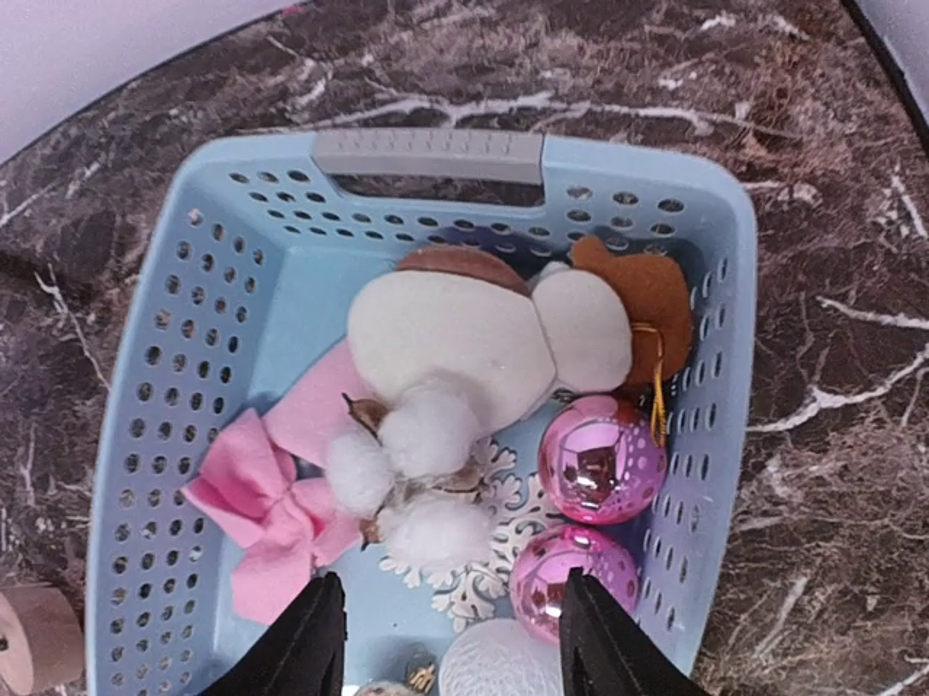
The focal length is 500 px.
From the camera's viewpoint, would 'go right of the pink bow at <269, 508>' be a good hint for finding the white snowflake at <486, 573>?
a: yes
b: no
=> a
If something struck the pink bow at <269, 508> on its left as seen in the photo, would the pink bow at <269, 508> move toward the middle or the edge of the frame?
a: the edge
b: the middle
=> b
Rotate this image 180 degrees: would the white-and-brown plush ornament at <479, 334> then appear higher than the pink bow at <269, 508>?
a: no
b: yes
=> a
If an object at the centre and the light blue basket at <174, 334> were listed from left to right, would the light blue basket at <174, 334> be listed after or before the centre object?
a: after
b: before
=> b
